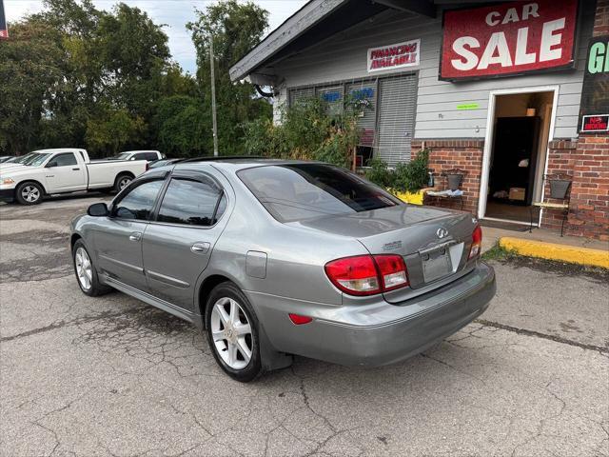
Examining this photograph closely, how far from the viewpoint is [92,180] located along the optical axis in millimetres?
14961

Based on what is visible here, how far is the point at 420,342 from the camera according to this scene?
2617mm

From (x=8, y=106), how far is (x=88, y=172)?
12.7m

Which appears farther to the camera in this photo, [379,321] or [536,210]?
[536,210]

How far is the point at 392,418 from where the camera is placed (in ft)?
8.87

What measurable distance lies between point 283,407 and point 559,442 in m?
1.57

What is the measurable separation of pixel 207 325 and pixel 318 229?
1.18 m

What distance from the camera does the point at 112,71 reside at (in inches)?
1262

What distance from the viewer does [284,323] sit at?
2709 mm

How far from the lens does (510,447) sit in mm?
2414

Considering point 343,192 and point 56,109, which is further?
point 56,109

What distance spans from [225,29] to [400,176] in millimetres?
35428

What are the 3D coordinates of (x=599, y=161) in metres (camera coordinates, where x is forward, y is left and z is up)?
(6.25, -4.09, 0.93)

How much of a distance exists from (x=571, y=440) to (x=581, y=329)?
5.88 ft

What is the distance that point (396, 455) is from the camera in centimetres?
238

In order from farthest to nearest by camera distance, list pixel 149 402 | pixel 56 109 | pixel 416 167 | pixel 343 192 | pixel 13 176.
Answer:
pixel 56 109 > pixel 13 176 > pixel 416 167 > pixel 343 192 > pixel 149 402

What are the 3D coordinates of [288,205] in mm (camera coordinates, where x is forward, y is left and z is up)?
(3164, 110, 164)

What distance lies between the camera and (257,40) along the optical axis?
3872cm

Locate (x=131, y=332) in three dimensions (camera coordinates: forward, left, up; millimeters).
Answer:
(4039, 1549, -934)

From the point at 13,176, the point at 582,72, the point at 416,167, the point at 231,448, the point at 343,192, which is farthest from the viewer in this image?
the point at 13,176

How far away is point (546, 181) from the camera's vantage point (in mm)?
7102

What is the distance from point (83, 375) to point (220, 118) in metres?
33.8

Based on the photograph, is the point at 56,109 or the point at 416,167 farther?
the point at 56,109
